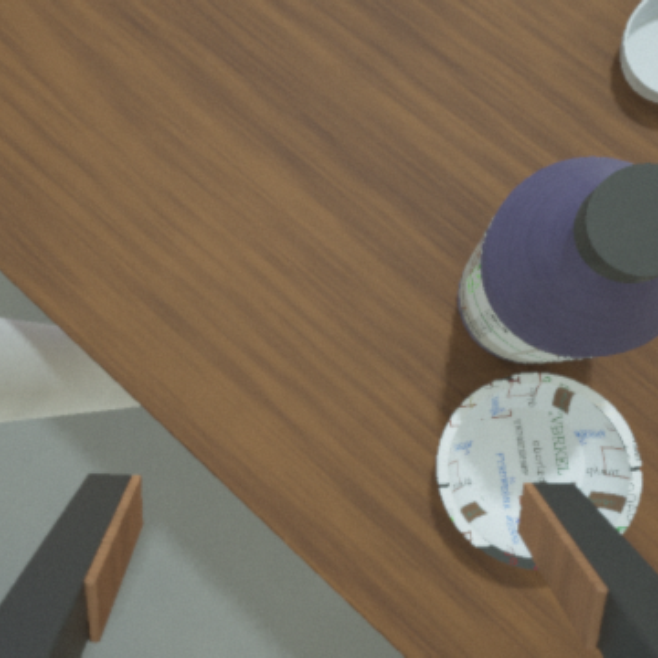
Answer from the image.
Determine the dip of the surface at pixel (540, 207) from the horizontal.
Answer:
58°.
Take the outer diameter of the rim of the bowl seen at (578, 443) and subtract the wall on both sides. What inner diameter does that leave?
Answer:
0.080 m.
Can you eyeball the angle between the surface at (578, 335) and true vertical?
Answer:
32°.
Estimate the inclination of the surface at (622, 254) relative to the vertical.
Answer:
90°.
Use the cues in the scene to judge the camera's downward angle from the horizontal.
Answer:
82°.
